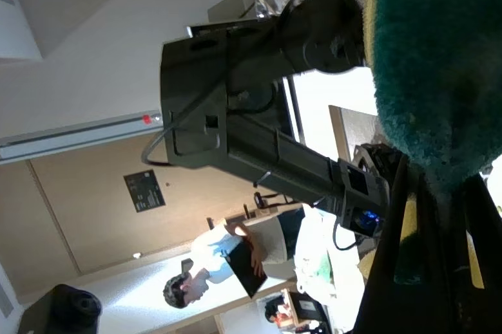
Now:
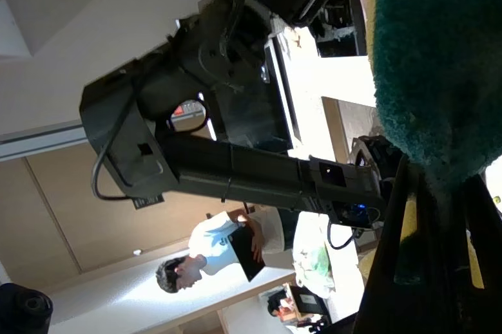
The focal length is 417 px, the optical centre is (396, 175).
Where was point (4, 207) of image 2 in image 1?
[6, 208]
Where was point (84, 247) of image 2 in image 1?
[84, 249]
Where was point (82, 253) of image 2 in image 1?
[82, 255]
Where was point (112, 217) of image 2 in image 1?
[112, 220]
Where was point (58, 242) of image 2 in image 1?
[59, 243]
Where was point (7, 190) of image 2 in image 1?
[9, 190]
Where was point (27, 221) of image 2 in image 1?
[28, 222]
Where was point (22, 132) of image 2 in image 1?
[30, 134]
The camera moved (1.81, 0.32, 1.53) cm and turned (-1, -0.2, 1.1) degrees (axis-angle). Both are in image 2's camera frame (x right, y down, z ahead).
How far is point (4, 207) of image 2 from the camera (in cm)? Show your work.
Match in image 1: (6, 208)
Lens distortion: small
With the camera's turn undone = (6, 208) rotated by (1, 0.2, -1.1) degrees = (10, 208)
Disparity in x = 10 - 4 = 6 px, too small to triangulate
Depth by eye ~ 267.8 cm
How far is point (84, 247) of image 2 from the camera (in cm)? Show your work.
Match in image 1: (84, 249)
Lens distortion: small
With the camera's turn undone = (84, 249) rotated by (1, 0.2, -1.1) degrees = (89, 247)
Disparity in x = 89 - 84 = 5 px, too small to triangulate
Depth by eye ~ 295.3 cm
